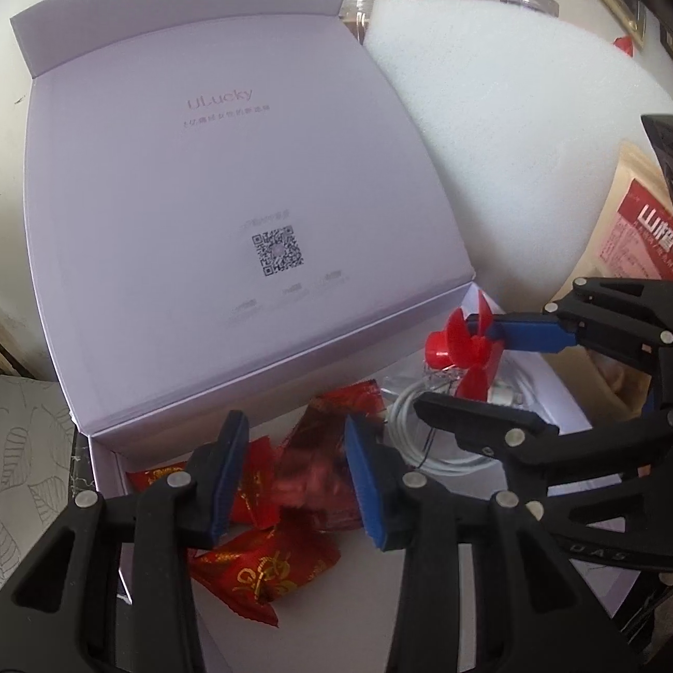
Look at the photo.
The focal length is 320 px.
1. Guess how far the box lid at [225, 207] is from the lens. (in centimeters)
The depth is 12.8 cm.
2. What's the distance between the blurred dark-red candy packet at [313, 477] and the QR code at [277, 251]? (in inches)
Around 3.9 in, point to point.
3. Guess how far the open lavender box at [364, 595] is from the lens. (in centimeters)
The camera is 11.6 cm from the open lavender box at [364, 595].
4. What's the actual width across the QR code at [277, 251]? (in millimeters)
About 18 mm.
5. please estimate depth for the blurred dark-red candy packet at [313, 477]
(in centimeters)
12.7 cm.
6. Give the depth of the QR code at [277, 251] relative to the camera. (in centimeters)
Roughly 13.4 cm from the viewpoint.
